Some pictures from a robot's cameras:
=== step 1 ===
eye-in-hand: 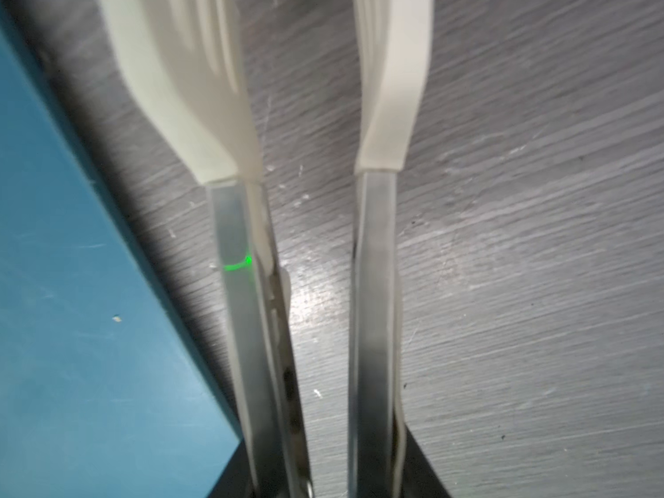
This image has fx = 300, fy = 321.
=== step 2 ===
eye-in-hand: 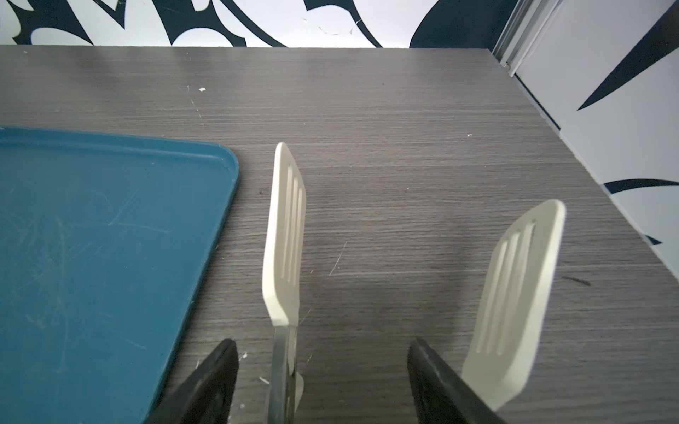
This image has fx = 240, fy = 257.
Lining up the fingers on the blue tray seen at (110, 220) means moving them 0.16 metres to the left and 0.00 metres up.
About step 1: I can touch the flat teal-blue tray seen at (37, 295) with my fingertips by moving 0.14 metres to the left, 0.00 metres up and 0.06 metres forward.
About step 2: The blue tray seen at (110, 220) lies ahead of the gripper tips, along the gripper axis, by 0.10 metres.
